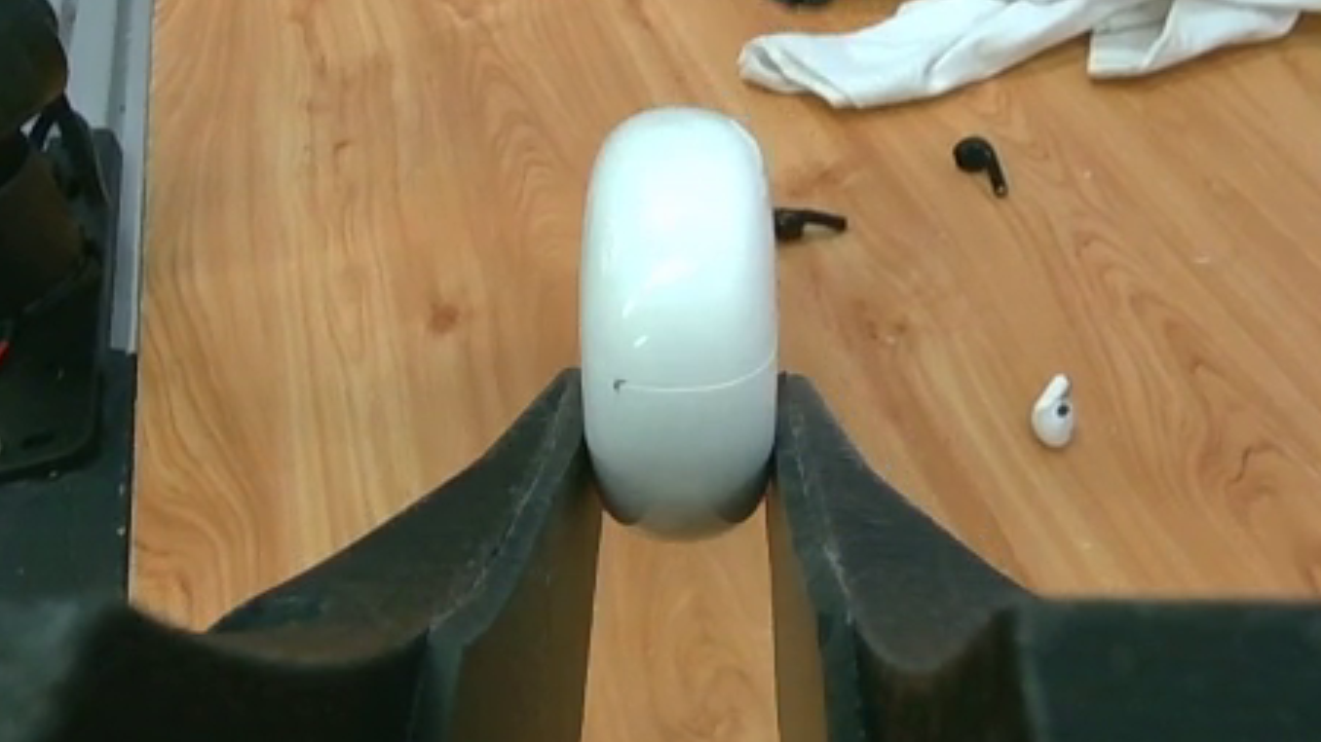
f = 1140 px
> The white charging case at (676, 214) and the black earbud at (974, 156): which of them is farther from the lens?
black earbud
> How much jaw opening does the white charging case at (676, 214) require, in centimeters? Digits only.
2.0
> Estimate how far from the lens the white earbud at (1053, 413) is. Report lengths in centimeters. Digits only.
38.7
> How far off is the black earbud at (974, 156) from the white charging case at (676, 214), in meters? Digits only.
0.399
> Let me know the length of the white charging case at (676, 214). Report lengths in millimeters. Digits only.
48
